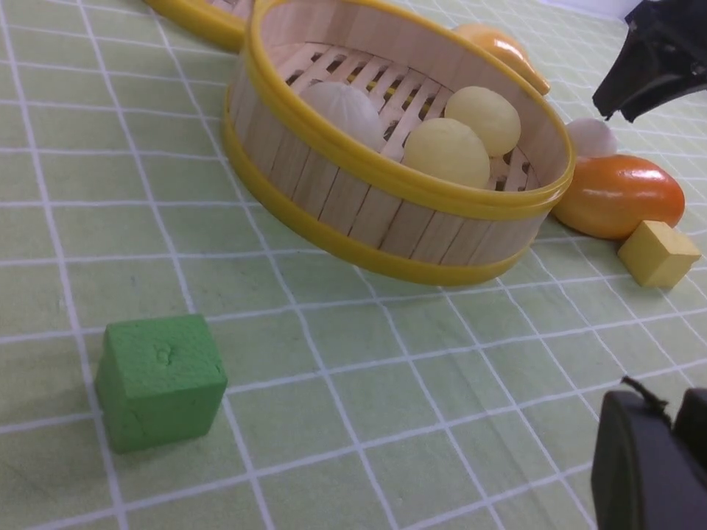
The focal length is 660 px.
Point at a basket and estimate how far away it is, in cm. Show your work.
Pixel: (434, 232)
Opposite edges: (238, 66), (543, 219)
Apparent span = √((543 − 238)² + (219 − 66)²) = 341 px
Physical span ≈ 19.2 cm
Distance from the camera = focal length × physical span ÷ apparent span = 660 × 19.2 ÷ 341 = 37.2 cm
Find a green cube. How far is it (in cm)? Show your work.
Pixel: (162, 376)
Opposite edges: (97, 393), (222, 365)
Apparent span = √((222 − 97)² + (393 − 365)²) = 128 px
Physical span ≈ 4.7 cm
Distance from the camera = focal length × physical span ÷ apparent span = 660 × 4.7 ÷ 128 = 24.2 cm
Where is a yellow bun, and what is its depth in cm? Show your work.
Pixel: (444, 149)
Opposite edges: (407, 137), (489, 161)
Apparent span = √((489 − 407)² + (161 − 137)²) = 85 px
Physical span ≈ 5.0 cm
Distance from the camera = focal length × physical span ÷ apparent span = 660 × 5.0 ÷ 85 = 38.8 cm
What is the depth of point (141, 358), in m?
0.231
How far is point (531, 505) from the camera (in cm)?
29.8
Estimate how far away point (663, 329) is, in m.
0.443
